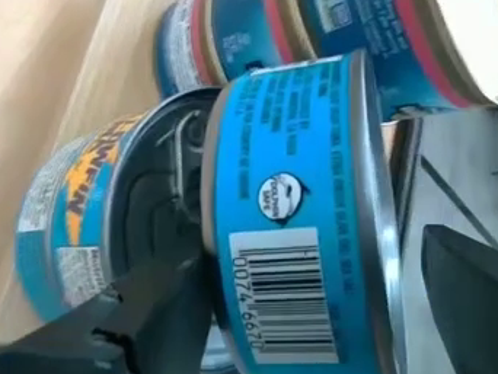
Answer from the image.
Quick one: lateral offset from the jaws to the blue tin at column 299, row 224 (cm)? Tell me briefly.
0.4 cm to the left.
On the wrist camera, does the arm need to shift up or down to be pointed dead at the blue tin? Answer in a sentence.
The gripper should go up.
